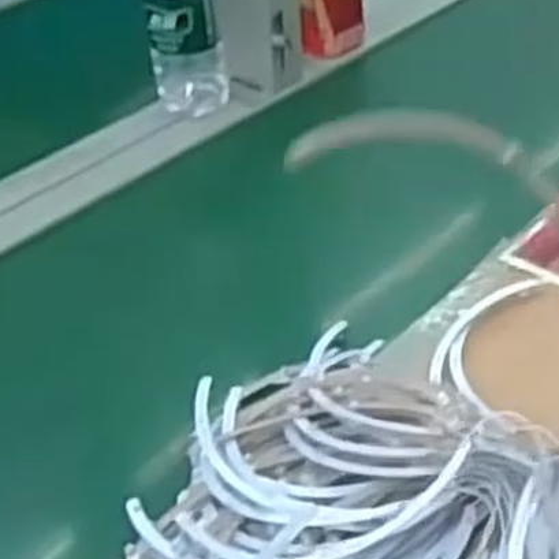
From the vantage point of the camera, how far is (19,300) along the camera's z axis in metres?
0.81

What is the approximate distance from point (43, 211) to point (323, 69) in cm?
32.5

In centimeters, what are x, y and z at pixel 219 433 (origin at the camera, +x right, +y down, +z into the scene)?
(-3.5, 9.2, 61.7)

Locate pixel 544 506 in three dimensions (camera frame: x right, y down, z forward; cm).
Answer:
(13.0, 11.1, 49.1)

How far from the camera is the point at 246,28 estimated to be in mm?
954

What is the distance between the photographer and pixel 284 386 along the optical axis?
64.7 cm

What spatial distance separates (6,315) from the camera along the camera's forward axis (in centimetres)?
79.2

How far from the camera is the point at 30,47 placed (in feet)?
5.27

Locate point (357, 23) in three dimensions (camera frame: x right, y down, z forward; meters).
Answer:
(0.080, -0.260, 1.050)

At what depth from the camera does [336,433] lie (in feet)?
2.01

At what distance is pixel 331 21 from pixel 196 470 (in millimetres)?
570

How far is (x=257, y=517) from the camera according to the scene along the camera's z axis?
0.57 m

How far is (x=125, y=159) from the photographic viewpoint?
94.1 cm

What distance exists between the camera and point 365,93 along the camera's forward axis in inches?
43.46

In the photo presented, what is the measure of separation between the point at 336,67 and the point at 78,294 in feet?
1.28

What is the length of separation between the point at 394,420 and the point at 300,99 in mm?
516
